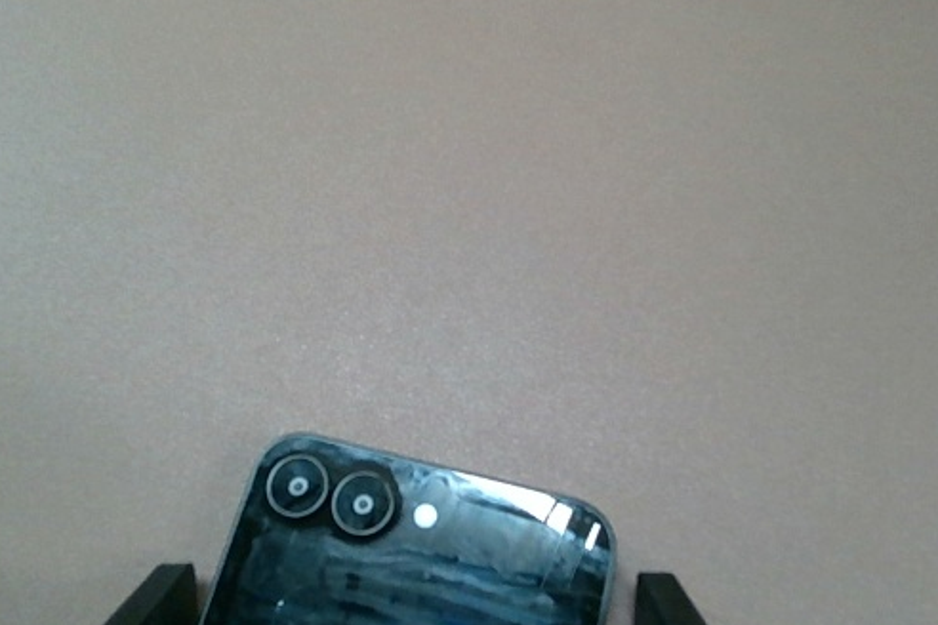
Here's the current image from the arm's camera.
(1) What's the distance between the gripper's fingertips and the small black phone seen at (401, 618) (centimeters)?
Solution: 2.8 cm
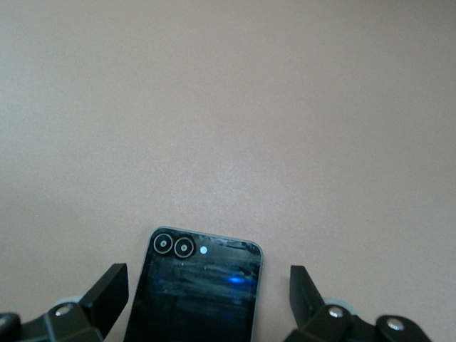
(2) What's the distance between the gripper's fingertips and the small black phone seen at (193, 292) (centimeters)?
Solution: 1.7 cm
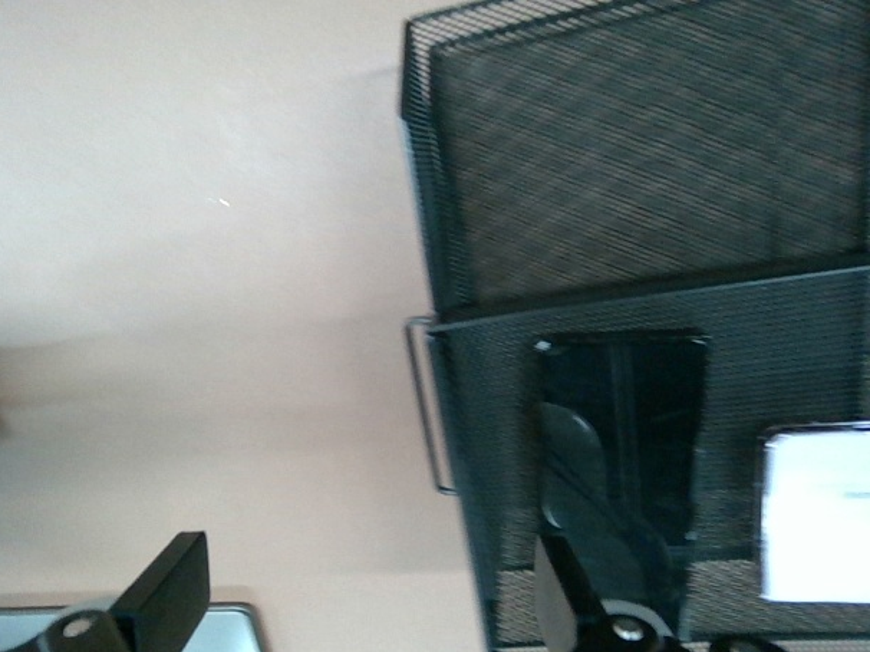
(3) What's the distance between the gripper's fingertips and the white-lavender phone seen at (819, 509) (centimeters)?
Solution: 19.8 cm
